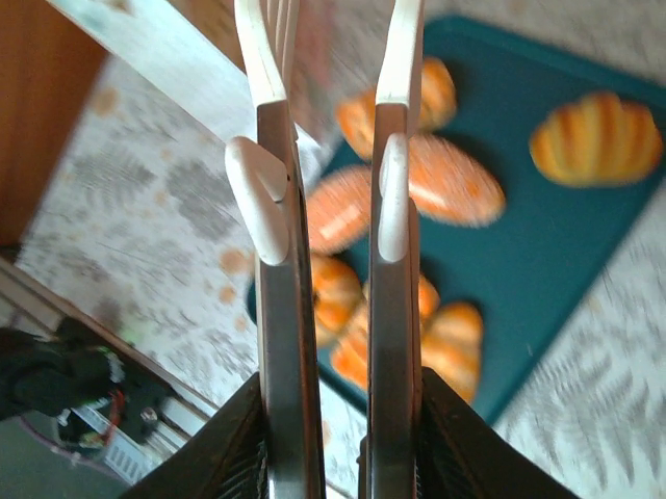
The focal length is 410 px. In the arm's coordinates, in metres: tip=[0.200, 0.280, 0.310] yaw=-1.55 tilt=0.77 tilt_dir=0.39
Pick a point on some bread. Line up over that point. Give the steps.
Bread: pixel (599, 140)
Going straight down, the gripper lands at: (343, 388)
Gap right in the picture: about 0.128 m
Gap up in the picture: about 0.162 m
Picture right, in the arm's axes = (cos(yaw), sin(yaw)) = (cos(-1.55), sin(-1.55)) = (0.021, -1.000)
Picture up, in the arm's axes = (-sin(yaw), cos(yaw)) = (1.000, 0.021)
Move = gap right * picture right + gap up * picture up = 0.128 * (0.021, -1.000) + 0.162 * (1.000, 0.021) = (0.165, -0.125) m
New position = tip + move = (0.200, 0.280) + (0.165, -0.125) = (0.365, 0.155) m
Length of the move = sqrt(0.165^2 + (-0.125)^2) = 0.207 m
Lined up before moving (within 0.02 m)? 0.207 >= 0.02, so no
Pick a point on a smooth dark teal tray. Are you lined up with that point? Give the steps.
Smooth dark teal tray: pixel (531, 265)
Going straight down, the gripper lands at: (343, 388)
Gap right in the picture: about 0.076 m
Gap up in the picture: about 0.078 m
Picture right, in the arm's axes = (cos(yaw), sin(yaw)) = (cos(-1.55), sin(-1.55)) = (0.021, -1.000)
Picture up, in the arm's axes = (-sin(yaw), cos(yaw)) = (1.000, 0.021)
Move = gap right * picture right + gap up * picture up = 0.076 * (0.021, -1.000) + 0.078 * (1.000, 0.021) = (0.080, -0.074) m
New position = tip + move = (0.200, 0.280) + (0.080, -0.074) = (0.280, 0.206) m
Length of the move = sqrt(0.080^2 + (-0.074)^2) = 0.109 m
Lined up (within 0.02 m)? 0.109 >= 0.02, so no
